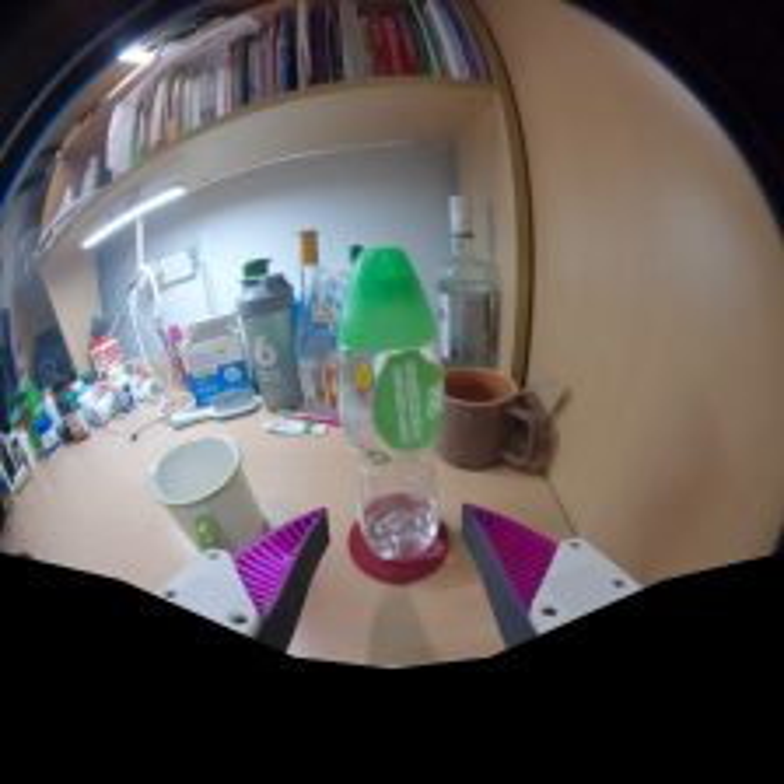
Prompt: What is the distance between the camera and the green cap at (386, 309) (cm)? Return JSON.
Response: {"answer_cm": 14.9}

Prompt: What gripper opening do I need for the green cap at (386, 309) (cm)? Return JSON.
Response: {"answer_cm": 4.0}

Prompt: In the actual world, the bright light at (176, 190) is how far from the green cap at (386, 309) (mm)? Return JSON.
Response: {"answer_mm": 480}

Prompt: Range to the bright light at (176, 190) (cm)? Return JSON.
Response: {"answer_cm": 31.3}

